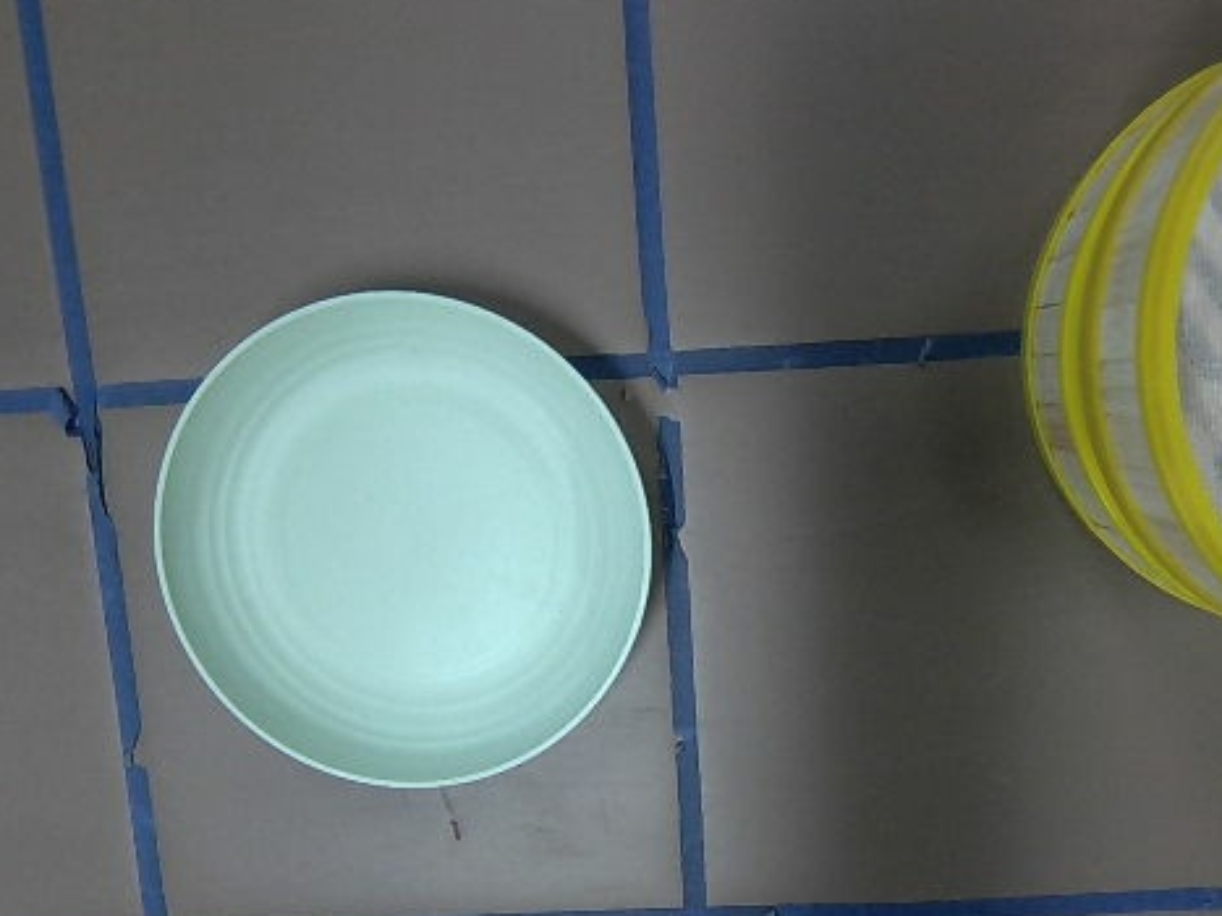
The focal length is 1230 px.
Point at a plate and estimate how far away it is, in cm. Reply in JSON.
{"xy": [406, 535], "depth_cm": 51.2}
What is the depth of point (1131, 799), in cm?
52.5
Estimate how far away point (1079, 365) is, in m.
0.414
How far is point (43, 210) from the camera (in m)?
0.493
